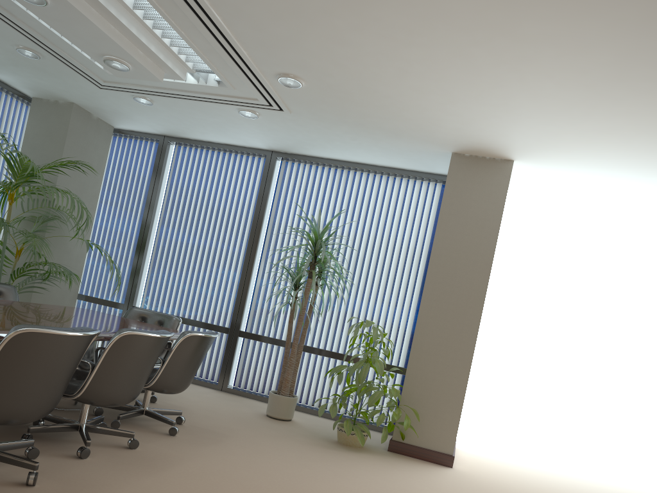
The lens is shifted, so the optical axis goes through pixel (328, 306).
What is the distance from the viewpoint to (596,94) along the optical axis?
3832 mm

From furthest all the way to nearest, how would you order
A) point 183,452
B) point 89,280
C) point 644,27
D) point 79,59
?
point 89,280 > point 79,59 > point 183,452 > point 644,27

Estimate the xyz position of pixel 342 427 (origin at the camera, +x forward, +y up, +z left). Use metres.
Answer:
(5.46, -1.17, -0.13)

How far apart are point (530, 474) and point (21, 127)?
726cm

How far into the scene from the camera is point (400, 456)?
5.48m

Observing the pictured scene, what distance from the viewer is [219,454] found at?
4285 mm

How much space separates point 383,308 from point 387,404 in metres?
1.58

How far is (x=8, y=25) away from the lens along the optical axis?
188 inches

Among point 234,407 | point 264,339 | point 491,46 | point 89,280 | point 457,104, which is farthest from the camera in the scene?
point 89,280

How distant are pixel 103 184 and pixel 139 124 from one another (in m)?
1.11

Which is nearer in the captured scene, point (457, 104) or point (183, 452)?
point (183, 452)

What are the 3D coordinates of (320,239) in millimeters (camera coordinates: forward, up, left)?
(5926, 708, 84)

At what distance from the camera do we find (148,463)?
3725 mm

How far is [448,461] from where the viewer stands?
5464mm

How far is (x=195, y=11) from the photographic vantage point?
384 cm

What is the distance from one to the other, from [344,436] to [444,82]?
3241mm

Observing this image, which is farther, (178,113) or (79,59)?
(178,113)

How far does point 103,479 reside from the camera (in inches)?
129

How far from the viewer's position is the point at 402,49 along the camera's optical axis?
12.4ft

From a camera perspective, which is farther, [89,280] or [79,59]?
[89,280]

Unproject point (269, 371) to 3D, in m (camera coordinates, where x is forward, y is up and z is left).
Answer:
(6.97, -0.80, 0.72)

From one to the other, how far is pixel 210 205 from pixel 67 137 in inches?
71.7

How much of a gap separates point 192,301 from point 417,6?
4941 mm
